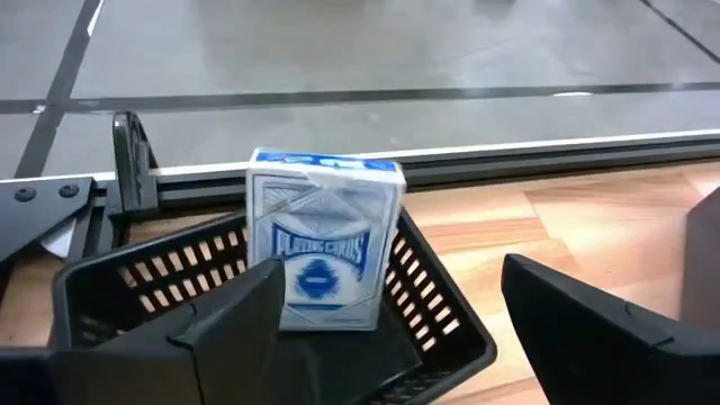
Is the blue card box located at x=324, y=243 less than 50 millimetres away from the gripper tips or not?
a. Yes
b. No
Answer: b
